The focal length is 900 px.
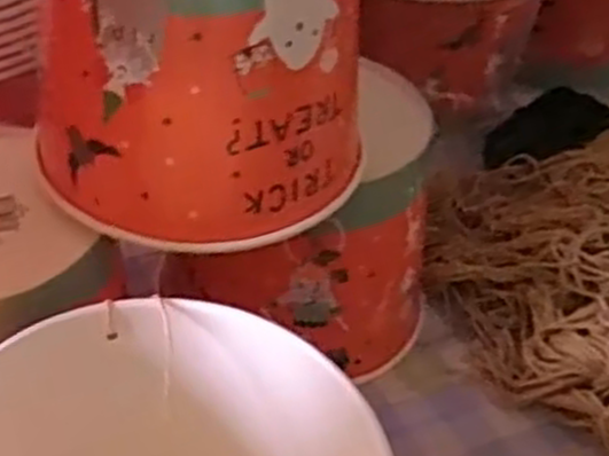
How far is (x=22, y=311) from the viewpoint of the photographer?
382mm

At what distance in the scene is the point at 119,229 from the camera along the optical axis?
0.40 m

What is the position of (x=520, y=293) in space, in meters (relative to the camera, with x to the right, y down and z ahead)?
(0.122, 0.037, 0.552)

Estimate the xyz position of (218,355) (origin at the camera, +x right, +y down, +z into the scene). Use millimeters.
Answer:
(-37, 54, 386)

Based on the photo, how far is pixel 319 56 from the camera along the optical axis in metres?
0.37

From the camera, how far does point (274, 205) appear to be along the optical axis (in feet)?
1.29

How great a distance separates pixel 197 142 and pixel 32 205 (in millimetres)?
111

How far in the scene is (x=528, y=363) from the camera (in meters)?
0.52

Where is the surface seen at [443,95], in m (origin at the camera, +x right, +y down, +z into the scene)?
(0.093, -0.092, 0.640)

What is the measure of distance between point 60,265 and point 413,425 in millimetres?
212

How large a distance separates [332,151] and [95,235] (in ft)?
0.37

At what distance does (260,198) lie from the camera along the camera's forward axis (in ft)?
1.27

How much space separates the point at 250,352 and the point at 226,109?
10.0cm

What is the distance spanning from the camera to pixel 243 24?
1.119 feet

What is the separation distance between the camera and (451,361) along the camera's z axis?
54.2cm

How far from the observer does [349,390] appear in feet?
1.14

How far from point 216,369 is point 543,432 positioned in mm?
203
